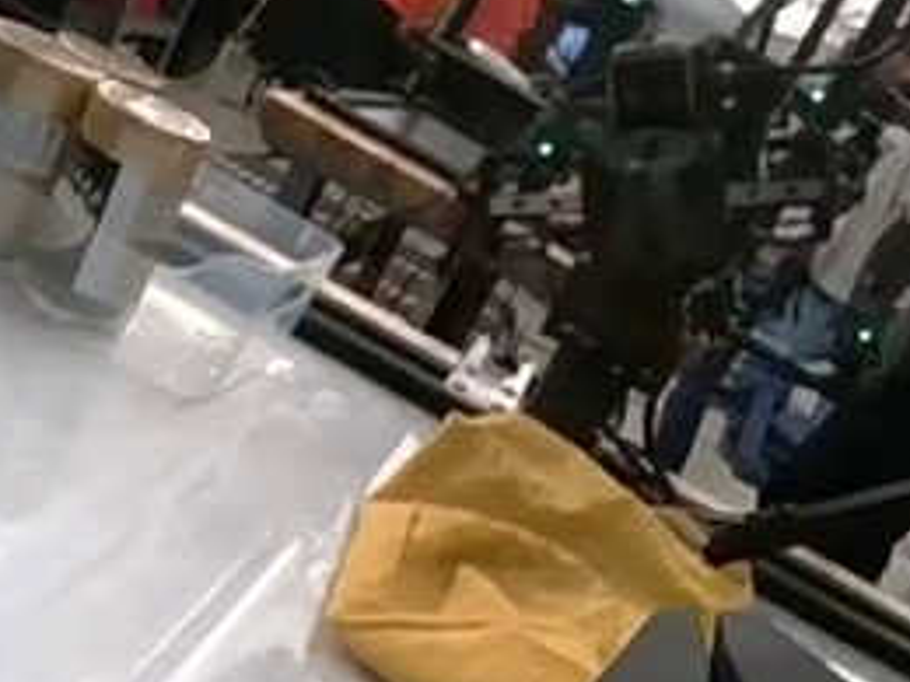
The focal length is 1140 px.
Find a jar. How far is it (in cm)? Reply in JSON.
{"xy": [138, 145], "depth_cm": 54.6}
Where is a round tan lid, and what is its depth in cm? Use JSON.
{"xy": [36, 75], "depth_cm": 54.1}
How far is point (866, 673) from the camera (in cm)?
75.6
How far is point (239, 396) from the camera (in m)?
0.615
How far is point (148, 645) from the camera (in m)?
0.390
